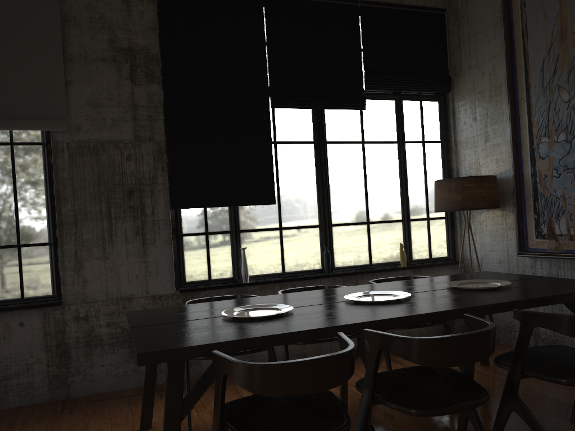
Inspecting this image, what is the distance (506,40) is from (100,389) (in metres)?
5.85

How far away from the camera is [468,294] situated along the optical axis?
3887 millimetres

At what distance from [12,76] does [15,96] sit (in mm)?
201

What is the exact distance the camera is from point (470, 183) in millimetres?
5671

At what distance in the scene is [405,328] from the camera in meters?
4.70

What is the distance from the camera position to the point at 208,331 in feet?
10.1

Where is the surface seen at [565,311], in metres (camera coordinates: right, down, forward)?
(2.95, 0.85, 5.27)

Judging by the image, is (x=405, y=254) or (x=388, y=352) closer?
(x=388, y=352)

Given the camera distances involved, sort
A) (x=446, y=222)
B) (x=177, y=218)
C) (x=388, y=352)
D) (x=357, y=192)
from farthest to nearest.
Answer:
(x=446, y=222)
(x=357, y=192)
(x=177, y=218)
(x=388, y=352)

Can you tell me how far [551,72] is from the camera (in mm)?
5185

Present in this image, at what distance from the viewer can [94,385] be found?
5.18 m

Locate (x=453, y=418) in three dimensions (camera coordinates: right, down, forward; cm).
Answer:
(133, 150, 397)

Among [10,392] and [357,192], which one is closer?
[10,392]

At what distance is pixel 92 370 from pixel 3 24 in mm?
3580

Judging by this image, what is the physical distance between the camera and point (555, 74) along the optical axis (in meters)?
5.14

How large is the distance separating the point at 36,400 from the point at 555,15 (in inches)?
258

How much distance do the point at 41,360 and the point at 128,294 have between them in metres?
1.04

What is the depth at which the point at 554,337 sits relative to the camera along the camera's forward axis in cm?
543

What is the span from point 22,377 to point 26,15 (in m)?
3.61

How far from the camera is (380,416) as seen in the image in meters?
4.11

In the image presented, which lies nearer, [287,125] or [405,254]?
[287,125]

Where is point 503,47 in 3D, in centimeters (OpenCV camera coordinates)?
(254, -216, 584)

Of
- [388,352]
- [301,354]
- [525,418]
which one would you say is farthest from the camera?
[301,354]
